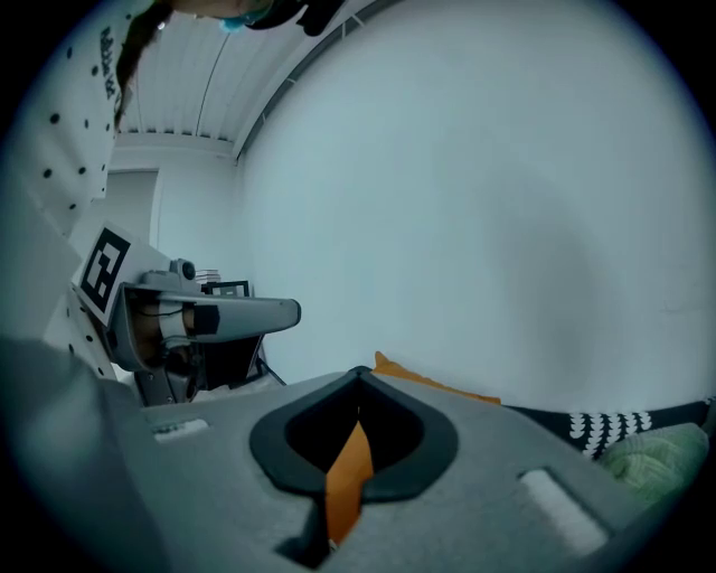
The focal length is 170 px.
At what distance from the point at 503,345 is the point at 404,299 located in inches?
11.80

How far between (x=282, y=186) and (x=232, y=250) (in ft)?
4.18

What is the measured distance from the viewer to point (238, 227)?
5.618 ft

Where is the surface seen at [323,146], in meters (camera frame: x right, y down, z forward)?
(-0.167, -0.677, 0.661)

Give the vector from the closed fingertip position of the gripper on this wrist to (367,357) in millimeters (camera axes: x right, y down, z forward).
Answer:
(40, 217, 520)

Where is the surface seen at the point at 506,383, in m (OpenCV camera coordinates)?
(0.384, 0.249, 0.323)

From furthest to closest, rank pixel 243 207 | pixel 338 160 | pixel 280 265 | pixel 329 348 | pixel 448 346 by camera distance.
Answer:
pixel 243 207 → pixel 280 265 → pixel 329 348 → pixel 338 160 → pixel 448 346

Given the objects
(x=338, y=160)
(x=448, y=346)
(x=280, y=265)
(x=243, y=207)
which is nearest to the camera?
(x=448, y=346)

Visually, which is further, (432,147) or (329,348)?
(329,348)

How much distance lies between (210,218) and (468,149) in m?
2.33

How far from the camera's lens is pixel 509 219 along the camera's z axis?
11.82 inches

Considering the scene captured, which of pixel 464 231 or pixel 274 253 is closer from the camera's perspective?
pixel 464 231

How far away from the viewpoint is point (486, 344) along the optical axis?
1.186ft

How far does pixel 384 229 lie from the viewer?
20.59 inches

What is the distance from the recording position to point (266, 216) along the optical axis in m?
1.11

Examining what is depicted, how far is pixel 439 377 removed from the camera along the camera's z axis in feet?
1.47

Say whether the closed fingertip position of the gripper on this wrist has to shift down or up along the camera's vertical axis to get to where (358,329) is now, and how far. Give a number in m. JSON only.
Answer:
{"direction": "down", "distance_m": 0.108}

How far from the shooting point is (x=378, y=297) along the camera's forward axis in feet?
1.85

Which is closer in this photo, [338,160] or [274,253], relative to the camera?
[338,160]

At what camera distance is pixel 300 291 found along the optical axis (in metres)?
0.88

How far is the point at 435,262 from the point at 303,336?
798 millimetres

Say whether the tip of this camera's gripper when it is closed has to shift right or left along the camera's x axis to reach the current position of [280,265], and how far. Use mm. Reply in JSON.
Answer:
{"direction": "left", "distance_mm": 492}

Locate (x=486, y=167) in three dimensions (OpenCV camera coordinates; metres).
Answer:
(0.316, -0.300, 0.309)

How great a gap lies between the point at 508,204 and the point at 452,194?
0.14m

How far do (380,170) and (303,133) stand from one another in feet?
2.25

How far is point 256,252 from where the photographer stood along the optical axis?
1307 mm

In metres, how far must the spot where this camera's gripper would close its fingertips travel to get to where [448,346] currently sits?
0.43
